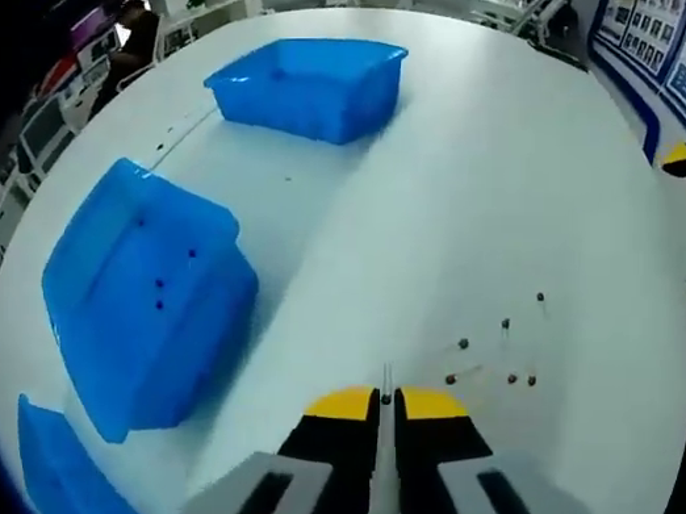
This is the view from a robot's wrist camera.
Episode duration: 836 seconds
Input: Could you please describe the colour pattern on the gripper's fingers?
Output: The fingers are black with bright yellow sections at their tips.
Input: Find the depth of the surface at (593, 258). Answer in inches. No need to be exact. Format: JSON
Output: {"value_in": 6}
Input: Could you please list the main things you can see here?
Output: There are blue plastic bins, small dark beads, a white table, black and yellow gripper fingers, and a person seated in the background.
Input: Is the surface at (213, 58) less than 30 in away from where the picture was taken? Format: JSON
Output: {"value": true}
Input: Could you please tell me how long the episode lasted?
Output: The episode lasted 836 seconds.
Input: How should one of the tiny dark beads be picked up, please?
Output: Pinch it gently and precisely.
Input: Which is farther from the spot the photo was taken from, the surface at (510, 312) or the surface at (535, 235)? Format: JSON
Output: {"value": "surface at (535, 235)"}
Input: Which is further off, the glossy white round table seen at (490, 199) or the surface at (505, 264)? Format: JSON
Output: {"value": "glossy white round table seen at (490, 199)"}
